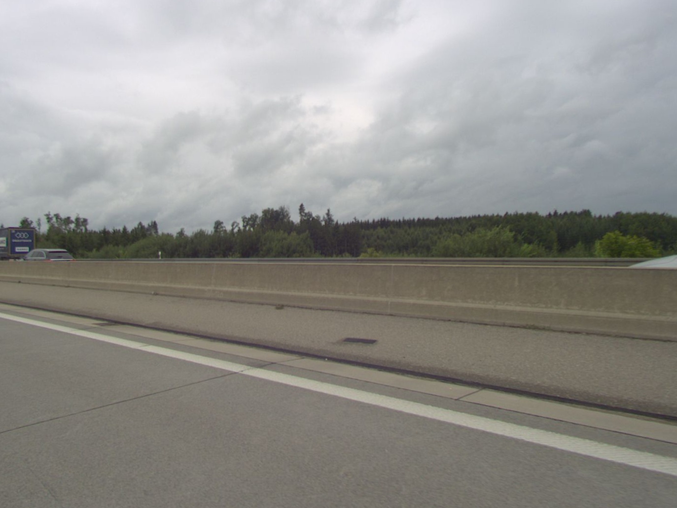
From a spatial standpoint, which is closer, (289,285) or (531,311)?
(531,311)

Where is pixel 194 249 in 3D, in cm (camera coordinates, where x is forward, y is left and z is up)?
(7428, 2244, 61)

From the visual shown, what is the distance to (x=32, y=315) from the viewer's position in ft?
38.0

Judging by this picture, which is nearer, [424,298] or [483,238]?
[424,298]

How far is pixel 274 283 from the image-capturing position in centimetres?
1059

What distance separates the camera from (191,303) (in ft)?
38.1

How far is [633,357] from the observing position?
19.7 ft

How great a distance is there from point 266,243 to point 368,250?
33006mm

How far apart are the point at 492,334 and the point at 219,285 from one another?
664 cm

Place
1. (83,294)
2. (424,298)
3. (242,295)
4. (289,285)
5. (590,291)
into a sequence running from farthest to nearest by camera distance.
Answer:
1. (83,294)
2. (242,295)
3. (289,285)
4. (424,298)
5. (590,291)

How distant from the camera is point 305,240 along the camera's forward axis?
215ft

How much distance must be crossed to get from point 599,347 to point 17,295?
17.1 metres

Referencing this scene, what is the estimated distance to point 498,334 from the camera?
24.1ft

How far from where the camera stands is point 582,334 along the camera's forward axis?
6.97m

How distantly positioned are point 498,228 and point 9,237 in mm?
48339

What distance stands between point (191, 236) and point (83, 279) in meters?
62.1

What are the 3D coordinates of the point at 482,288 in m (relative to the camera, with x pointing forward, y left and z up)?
(7.99, -2.22, -0.52)

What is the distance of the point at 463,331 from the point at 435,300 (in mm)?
888

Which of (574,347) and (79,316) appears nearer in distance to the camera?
(574,347)

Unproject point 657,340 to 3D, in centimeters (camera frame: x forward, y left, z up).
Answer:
(654, -388, -103)

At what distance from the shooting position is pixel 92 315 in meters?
11.2

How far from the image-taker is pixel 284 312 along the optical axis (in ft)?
32.1

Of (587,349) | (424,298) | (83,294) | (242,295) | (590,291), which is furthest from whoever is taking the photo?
(83,294)
